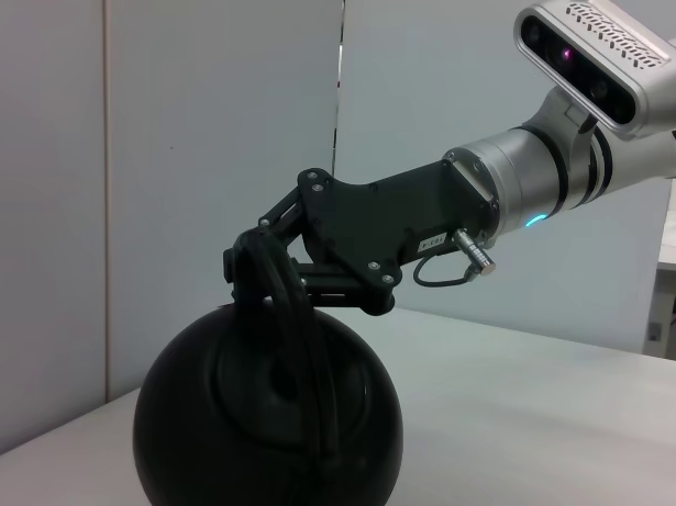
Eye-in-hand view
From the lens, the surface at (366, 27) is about 84 centimeters away.
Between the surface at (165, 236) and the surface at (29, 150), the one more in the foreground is the surface at (29, 150).
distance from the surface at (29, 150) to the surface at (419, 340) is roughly 46 centimeters
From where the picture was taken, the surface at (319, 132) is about 83 centimeters away.
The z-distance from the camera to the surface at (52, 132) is 47 centimeters.
